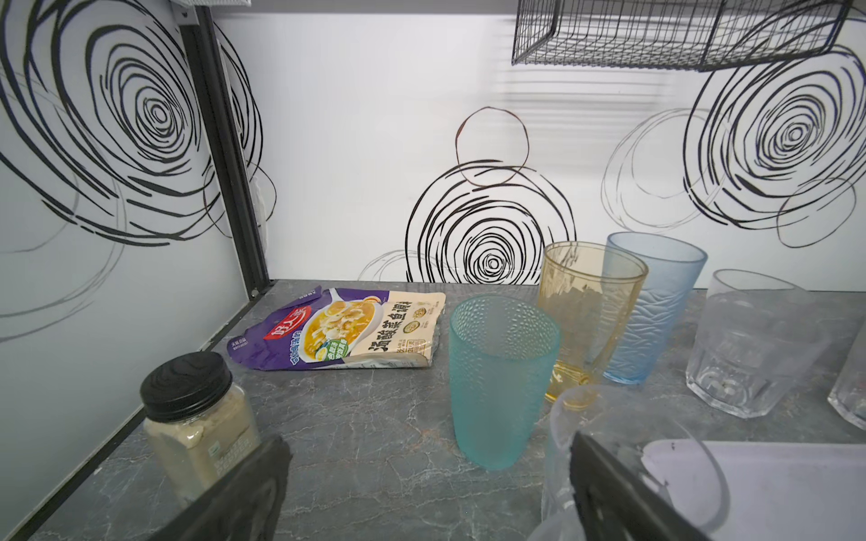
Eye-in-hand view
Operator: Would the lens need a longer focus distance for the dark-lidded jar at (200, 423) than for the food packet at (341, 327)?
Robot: no
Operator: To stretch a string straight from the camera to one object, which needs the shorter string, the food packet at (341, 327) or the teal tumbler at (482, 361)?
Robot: the teal tumbler
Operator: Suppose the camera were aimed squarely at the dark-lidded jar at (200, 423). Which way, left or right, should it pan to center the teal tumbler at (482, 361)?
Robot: right
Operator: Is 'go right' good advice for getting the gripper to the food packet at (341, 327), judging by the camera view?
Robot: no
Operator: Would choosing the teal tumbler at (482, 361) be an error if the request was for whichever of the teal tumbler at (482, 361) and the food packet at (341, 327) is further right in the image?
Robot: no
